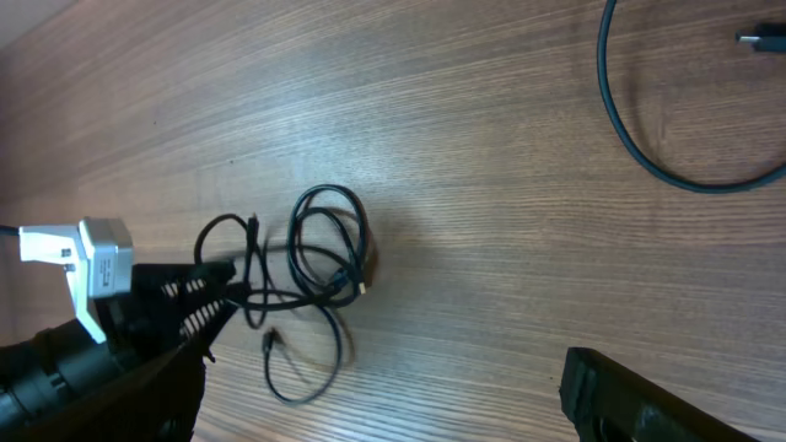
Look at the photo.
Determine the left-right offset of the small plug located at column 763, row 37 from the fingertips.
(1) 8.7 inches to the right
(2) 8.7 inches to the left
1
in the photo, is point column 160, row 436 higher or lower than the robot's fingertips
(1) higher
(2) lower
2
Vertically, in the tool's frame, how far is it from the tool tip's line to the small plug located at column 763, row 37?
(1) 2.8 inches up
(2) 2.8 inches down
1
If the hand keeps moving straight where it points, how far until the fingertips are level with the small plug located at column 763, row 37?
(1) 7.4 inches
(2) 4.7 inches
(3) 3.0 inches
1
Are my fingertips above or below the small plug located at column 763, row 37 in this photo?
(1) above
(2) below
2
